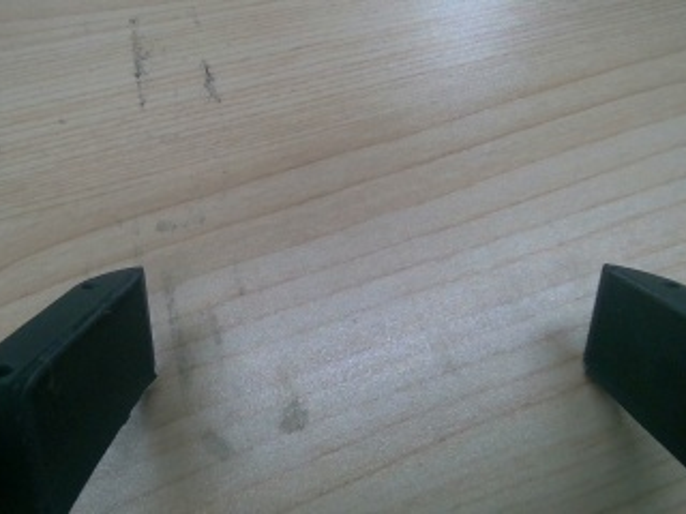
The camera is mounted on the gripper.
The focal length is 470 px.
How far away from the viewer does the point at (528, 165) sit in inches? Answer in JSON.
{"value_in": 4.9}
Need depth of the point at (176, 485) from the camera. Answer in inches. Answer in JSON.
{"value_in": 3.6}
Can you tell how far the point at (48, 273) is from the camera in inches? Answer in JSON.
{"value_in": 4.4}
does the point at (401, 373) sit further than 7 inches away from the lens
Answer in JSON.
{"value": false}
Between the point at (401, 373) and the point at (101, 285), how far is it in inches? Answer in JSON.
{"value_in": 2.5}
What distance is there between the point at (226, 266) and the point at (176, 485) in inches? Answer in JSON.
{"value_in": 1.9}
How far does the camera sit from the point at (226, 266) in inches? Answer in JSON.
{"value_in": 4.4}
